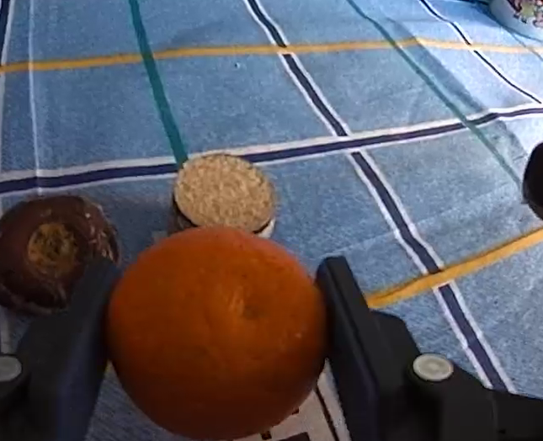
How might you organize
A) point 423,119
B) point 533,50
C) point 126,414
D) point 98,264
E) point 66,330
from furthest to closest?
point 533,50 > point 423,119 > point 126,414 > point 98,264 > point 66,330

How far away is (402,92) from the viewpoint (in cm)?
27.2

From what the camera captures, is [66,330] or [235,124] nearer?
[66,330]

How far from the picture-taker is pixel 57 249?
0.453ft

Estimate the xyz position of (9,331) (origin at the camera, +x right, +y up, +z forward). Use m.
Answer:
(-0.077, -0.036, 0.138)

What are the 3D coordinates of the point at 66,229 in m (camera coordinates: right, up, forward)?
(-0.059, -0.004, 0.141)

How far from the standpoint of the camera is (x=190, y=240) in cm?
10.4

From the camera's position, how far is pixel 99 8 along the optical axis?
10.46 inches

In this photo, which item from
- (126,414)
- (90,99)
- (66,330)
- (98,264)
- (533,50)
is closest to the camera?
(66,330)

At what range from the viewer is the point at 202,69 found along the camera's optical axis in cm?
24.7

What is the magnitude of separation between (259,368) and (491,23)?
39.7cm

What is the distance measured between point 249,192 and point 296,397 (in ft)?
0.256

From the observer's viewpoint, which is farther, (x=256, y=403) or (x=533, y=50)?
(x=533, y=50)

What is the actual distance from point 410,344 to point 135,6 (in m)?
0.259

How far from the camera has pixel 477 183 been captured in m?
0.229

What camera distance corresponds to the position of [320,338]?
0.335 feet

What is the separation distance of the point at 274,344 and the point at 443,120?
20.2 cm

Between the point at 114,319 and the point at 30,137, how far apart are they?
0.126 meters

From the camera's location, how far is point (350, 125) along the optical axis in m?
0.241

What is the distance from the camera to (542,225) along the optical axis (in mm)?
218

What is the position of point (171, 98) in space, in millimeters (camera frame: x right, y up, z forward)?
(-46, 56, 228)

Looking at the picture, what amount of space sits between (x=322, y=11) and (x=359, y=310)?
268mm
